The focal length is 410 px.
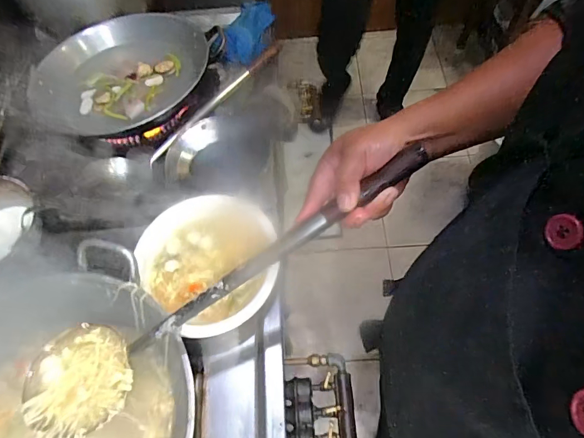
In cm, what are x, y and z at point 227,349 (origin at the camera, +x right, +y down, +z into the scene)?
(-10.1, 20.6, 64.1)

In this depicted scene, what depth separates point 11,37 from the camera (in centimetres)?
96.4

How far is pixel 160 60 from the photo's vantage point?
0.909 metres

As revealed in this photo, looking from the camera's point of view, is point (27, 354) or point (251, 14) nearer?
point (27, 354)

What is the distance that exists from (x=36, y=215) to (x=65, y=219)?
4.4cm

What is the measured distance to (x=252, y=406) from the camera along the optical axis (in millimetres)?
627

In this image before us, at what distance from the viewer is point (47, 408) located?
1.552ft

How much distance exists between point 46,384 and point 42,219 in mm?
326

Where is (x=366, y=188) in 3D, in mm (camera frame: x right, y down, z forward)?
(73, -29, 394)

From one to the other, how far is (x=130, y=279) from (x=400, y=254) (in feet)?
3.777

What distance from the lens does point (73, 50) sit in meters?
0.861

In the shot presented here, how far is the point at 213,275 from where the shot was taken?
0.648 m

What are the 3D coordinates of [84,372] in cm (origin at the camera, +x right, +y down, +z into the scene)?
(-25.2, 18.7, 49.7)

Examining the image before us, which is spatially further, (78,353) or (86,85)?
(86,85)

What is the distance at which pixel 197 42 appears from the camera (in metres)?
0.880

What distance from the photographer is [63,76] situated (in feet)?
2.851

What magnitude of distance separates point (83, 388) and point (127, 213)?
1.121 ft

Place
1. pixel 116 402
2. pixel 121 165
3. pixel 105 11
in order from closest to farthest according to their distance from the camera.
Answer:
pixel 116 402
pixel 121 165
pixel 105 11

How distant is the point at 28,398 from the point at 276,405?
0.331 meters

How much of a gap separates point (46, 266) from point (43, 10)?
0.621 metres

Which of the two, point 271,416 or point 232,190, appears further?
point 232,190

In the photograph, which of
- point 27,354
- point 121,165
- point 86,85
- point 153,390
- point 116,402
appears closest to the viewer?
point 116,402

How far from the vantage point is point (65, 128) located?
81.1cm
